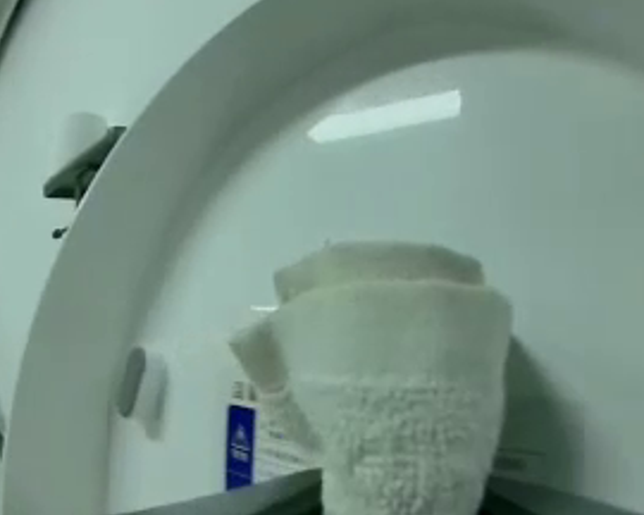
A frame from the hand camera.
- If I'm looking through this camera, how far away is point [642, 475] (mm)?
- ~68 millimetres.
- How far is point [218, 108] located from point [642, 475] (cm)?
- ~23.4 centimetres.
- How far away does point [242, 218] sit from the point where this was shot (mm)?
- ~180 millimetres.
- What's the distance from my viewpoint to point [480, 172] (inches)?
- ~4.8 inches.
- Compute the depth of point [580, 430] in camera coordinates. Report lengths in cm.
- ~8.3 centimetres.
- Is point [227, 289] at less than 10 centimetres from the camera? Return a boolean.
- False
